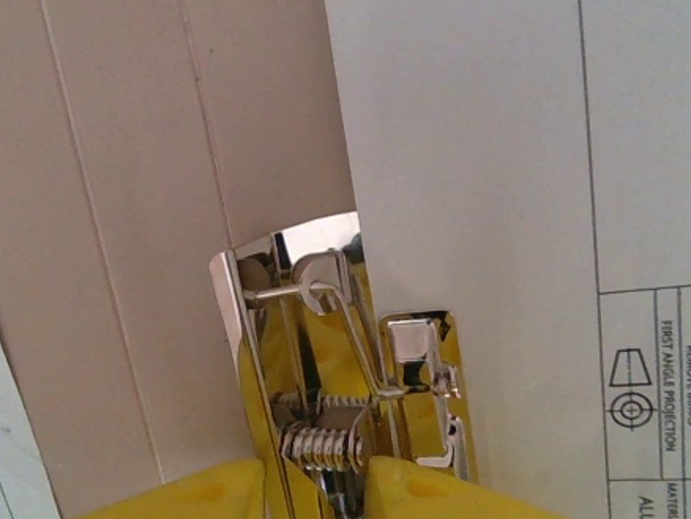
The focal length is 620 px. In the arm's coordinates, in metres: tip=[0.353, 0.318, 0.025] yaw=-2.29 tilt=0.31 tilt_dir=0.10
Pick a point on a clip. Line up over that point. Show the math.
Clip: pixel (343, 388)
Where the gripper would land: (318, 485)
Error right in the image ≈ 0.003 m
Error up in the image ≈ 0.015 m
Image right, in the arm's axes = (cos(yaw), sin(yaw)) = (cos(-2.29), sin(-2.29)) = (-0.659, -0.752)
Image up, in the arm's axes = (-sin(yaw), cos(yaw)) = (0.752, -0.659)
Move = error right × image right + error up × image up = 0.003 × (-0.659, -0.752) + 0.015 × (0.752, -0.659) = (0.009, -0.012) m
Goal = tip + move = (0.353, 0.318) + (0.009, -0.012) = (0.362, 0.306) m
Distance to move = √(0.009² + (-0.012)²) = 0.015 m
Lined up before the move (within 0.02 m)? 0.015 < 0.02, so yes
